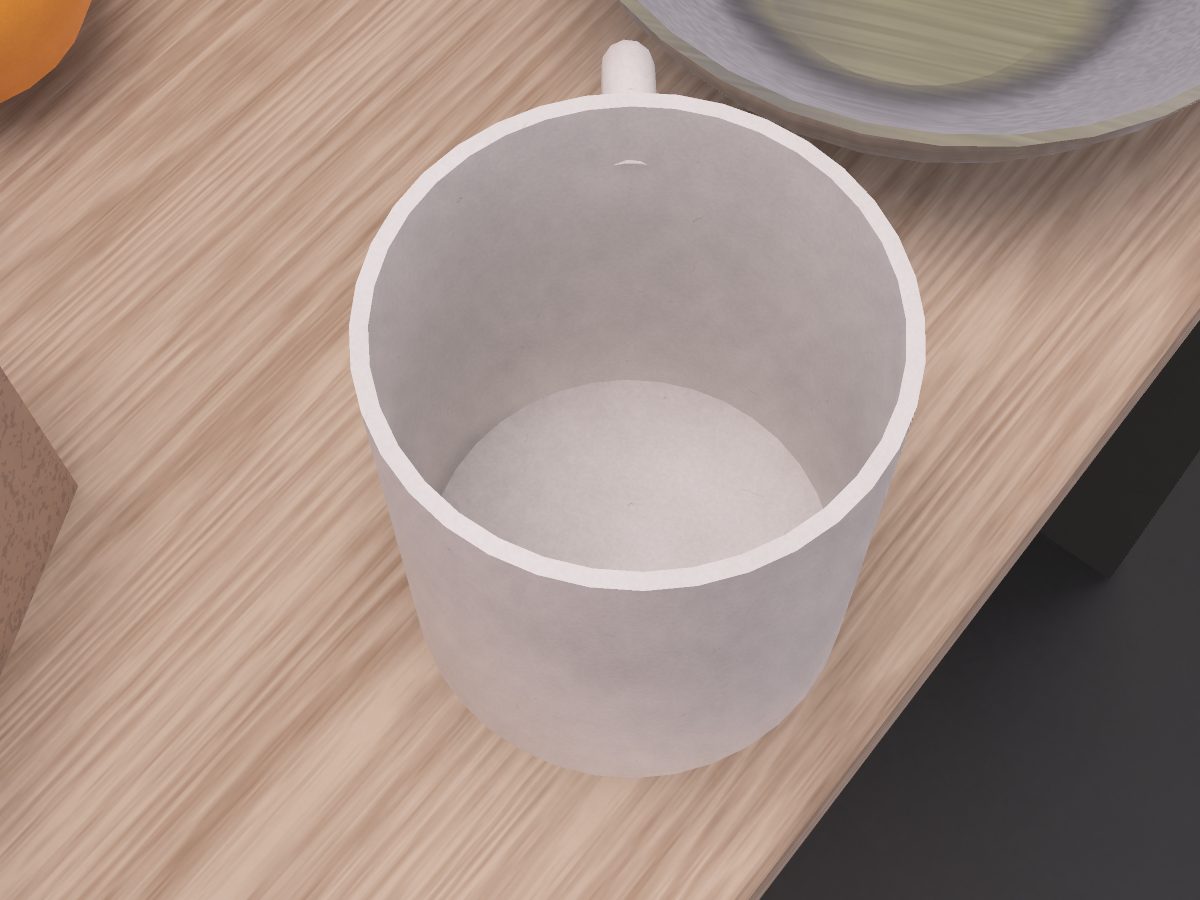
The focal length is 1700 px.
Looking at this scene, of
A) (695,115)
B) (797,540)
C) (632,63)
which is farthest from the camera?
(632,63)

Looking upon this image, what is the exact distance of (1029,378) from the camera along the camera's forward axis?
37.6cm

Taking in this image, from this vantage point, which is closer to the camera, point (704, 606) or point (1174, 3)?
point (704, 606)

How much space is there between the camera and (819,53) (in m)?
0.411

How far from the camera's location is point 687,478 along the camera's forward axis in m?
0.360

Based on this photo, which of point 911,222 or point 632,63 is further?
point 911,222

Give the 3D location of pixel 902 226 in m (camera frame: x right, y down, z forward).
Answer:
(0.070, -0.052, 0.394)

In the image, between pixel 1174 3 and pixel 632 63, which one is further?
pixel 1174 3

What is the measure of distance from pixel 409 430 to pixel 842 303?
0.273 ft

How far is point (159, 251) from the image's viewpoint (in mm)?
391

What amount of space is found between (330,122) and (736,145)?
150 millimetres

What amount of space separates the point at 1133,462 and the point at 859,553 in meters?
0.967

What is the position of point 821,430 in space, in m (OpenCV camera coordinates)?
(0.044, -0.004, 0.340)

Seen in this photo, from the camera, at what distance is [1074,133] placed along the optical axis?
34.4cm

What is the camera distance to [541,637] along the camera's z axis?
27.2 centimetres

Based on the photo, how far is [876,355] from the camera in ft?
0.958

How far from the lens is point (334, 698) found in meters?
0.343

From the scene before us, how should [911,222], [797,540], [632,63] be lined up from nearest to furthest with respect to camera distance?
[797,540] < [632,63] < [911,222]

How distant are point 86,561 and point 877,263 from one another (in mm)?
180

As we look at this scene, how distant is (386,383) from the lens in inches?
11.35

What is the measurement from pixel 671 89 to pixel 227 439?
0.137 meters

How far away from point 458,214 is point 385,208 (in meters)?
0.109

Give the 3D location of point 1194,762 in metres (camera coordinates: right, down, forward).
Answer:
(0.444, 0.234, 1.271)
